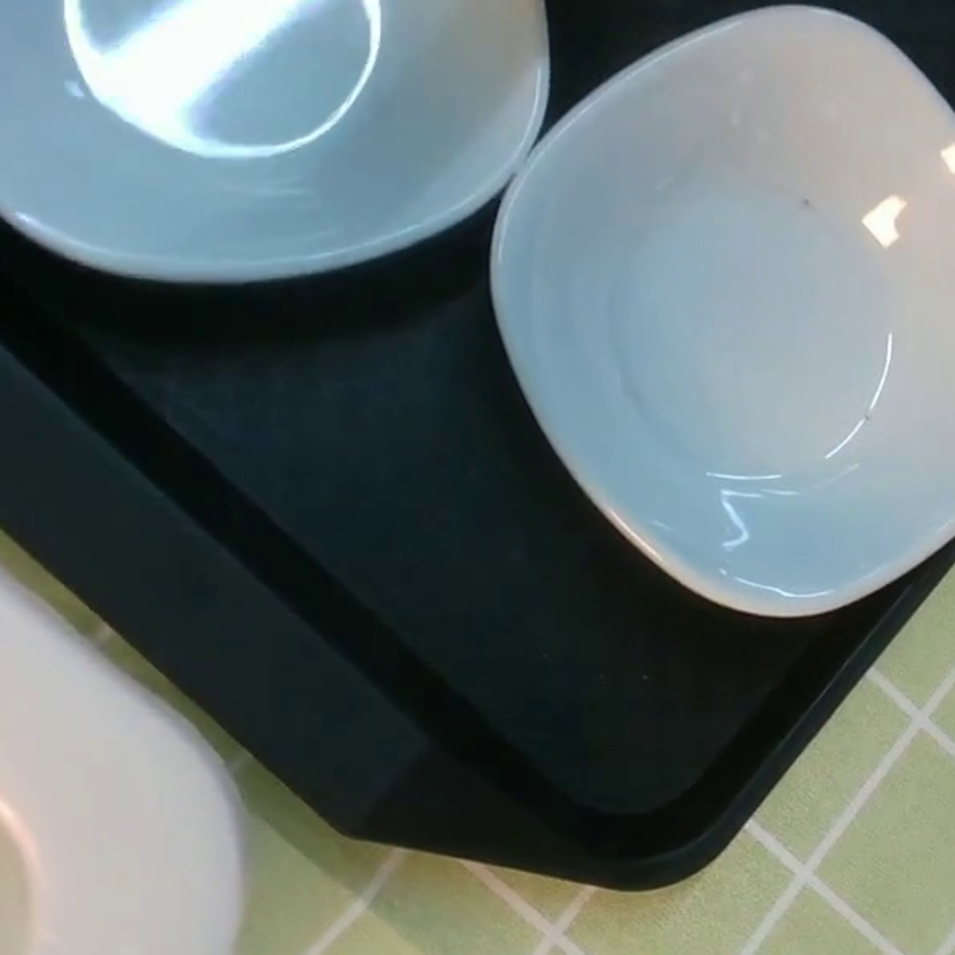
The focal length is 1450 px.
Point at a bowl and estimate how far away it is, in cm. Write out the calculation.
Pixel: (784, 310)
Endpoints: (611, 81), (943, 545)
Apparent size = sqrt((943 - 611)^2 + (545 - 81)^2) = 571 px
Actual size ≈ 12.8 cm
Depth = focal length * actual size / apparent size = 1450 * 12.8 / 571 = 32.5 cm
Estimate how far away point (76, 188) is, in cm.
28.9
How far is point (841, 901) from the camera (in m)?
0.342
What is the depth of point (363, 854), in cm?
31.2
